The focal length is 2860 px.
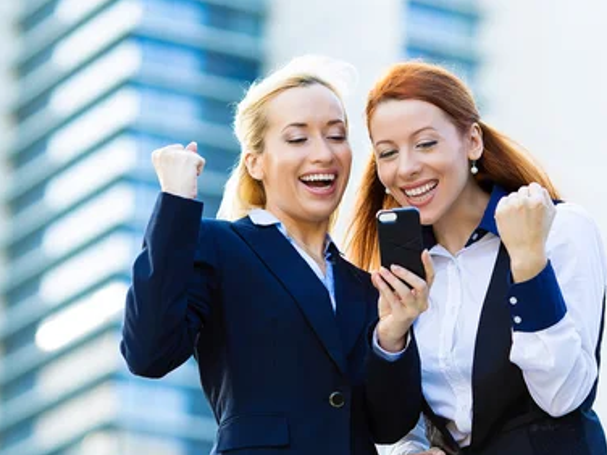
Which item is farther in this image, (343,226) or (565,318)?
(343,226)

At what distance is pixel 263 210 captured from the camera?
6745 millimetres

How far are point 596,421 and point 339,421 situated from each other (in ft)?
1.87

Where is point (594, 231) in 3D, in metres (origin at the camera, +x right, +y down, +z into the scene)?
(0.66, 0.01, 6.47)

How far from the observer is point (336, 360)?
6.17 metres

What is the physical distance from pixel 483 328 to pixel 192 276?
66 cm

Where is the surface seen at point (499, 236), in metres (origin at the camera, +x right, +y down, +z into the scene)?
(0.44, 0.02, 6.43)

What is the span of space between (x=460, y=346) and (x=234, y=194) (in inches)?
35.7

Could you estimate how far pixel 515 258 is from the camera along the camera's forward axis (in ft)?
19.4

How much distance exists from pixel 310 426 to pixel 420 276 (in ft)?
1.30

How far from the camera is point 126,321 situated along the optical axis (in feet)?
19.5

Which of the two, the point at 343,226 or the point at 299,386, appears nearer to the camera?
the point at 299,386

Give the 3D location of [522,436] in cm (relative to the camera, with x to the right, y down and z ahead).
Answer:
(47, 45, 613)

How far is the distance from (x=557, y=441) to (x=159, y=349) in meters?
0.88

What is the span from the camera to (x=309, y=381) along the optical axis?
6.11 meters

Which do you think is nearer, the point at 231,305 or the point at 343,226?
the point at 231,305

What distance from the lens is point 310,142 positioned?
670 centimetres

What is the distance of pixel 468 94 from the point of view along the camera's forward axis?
22.7 feet

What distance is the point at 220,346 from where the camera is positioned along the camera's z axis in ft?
20.4

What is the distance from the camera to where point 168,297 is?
5.86 meters

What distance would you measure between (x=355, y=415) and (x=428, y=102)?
888 mm
